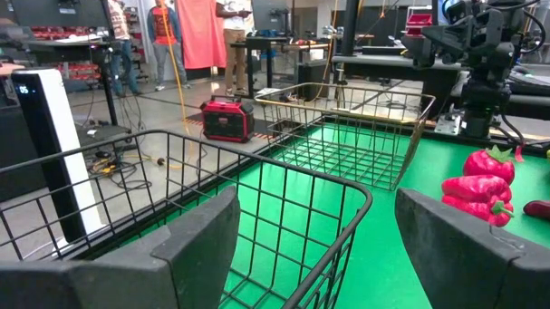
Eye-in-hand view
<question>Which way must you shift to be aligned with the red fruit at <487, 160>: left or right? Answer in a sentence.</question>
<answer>With the gripper as reference, the red fruit at <487, 160> sits to the right.</answer>
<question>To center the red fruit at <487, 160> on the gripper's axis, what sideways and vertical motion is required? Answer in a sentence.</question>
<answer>To center the red fruit at <487, 160> on the tool axis, the gripper moves 28.8 cm to the right and 11.4 cm down.</answer>
